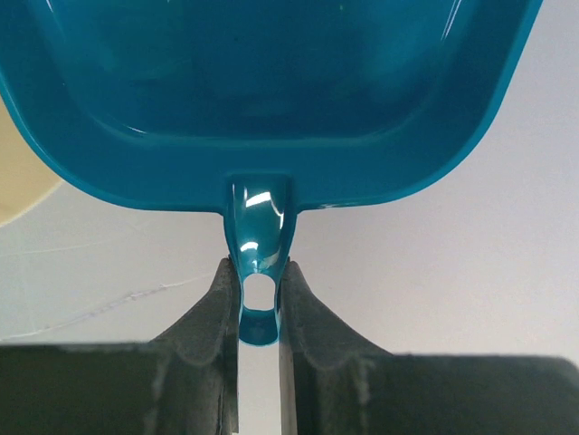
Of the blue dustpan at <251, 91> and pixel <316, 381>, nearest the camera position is pixel <316, 381>.
